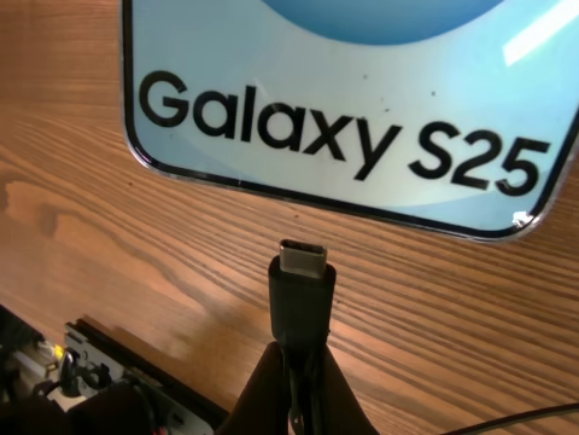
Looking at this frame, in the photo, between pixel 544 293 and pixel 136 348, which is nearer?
pixel 544 293

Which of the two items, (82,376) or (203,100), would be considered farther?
(82,376)

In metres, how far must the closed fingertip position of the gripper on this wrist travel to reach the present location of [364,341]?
0.212

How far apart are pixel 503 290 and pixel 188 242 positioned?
0.268 meters

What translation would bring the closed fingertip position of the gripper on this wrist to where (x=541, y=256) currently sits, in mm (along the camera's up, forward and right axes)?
(11, 133, 147)

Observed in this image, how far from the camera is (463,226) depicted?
62 millimetres

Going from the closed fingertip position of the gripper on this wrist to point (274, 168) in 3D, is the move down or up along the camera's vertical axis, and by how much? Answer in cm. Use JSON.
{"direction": "up", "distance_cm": 4.2}

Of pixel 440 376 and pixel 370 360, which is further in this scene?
pixel 370 360

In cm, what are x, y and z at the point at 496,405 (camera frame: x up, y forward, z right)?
(-12.1, 24.8, 13.4)

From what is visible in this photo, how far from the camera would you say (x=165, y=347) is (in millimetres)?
409

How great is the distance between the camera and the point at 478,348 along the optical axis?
0.822 feet

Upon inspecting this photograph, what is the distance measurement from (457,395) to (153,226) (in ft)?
1.010

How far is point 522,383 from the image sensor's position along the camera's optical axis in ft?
0.783

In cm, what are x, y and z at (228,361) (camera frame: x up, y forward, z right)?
(-13.4, 36.5, -5.6)

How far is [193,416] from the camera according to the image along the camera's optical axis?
0.359 m

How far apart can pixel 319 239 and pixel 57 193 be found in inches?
14.15

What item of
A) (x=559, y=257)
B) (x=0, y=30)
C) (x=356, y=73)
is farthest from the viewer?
(x=0, y=30)

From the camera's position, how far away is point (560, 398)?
0.229 metres

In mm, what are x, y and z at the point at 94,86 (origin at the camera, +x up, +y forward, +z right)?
(143, 429, -212)

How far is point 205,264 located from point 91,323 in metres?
0.209

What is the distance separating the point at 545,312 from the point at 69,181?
0.489m

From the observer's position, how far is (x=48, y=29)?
18.31 inches

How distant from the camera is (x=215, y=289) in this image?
1.197ft

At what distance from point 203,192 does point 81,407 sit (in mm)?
226

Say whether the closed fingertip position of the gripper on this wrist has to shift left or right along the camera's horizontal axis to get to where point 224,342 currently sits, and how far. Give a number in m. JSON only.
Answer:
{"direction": "left", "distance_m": 0.062}

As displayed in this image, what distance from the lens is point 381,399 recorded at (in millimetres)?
289

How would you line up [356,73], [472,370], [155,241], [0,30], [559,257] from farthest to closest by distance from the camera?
[0,30], [155,241], [472,370], [559,257], [356,73]
